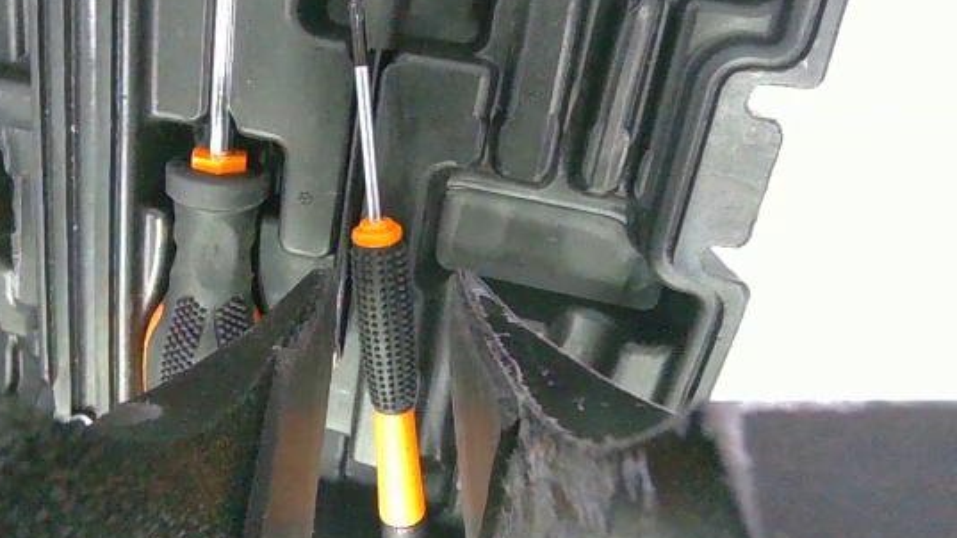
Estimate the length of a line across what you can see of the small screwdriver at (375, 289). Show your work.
Physical span ≈ 1.3 cm
Edges: (354, 291), (411, 286)
Span in pixels = sqrt((411 - 354)^2 + (291 - 286)^2) = 57 px
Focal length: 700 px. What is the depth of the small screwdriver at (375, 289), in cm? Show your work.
Distance = focal length * physical span / span in pixels = 700 * 1.3 / 57 = 16.0 cm
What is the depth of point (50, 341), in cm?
18.3
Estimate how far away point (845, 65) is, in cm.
15.4
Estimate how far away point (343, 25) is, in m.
0.154
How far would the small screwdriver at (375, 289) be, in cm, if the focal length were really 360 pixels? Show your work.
Distance = focal length * physical span / span in pixels = 360 * 1.3 / 57 = 8.2 cm
